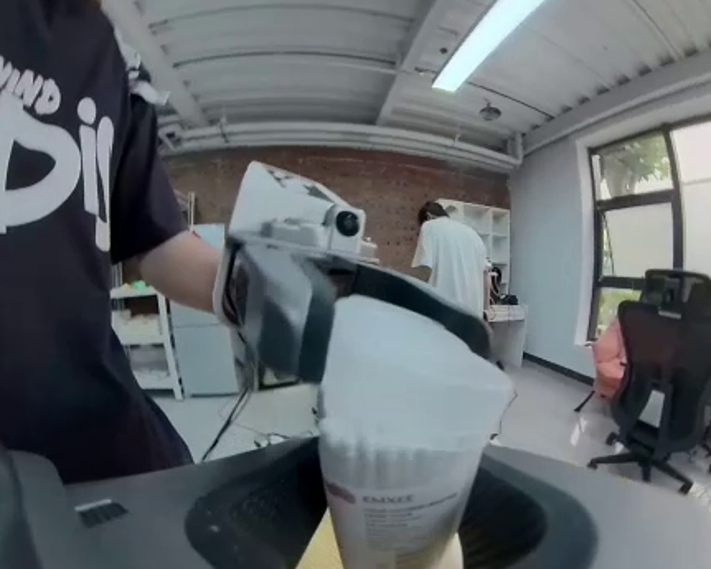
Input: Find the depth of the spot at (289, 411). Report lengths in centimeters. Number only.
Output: 185.2
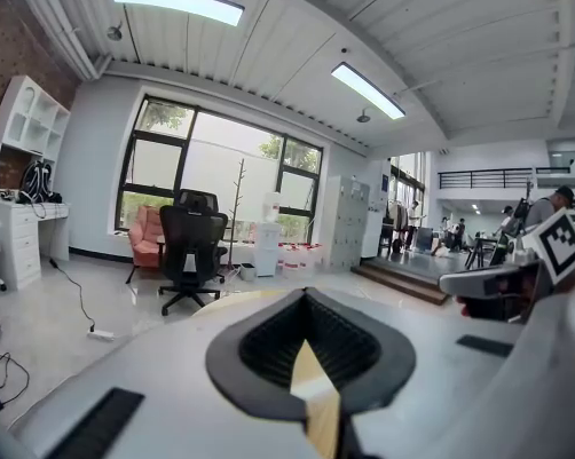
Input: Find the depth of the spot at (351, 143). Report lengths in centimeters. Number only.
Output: 340.5
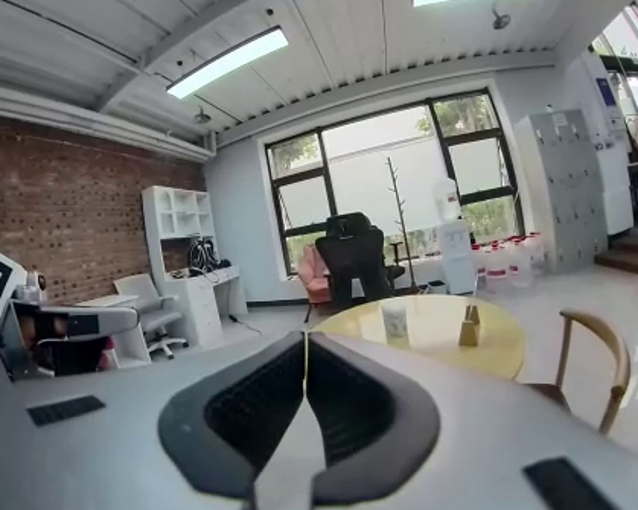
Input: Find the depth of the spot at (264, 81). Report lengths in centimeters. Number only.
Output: 225.7
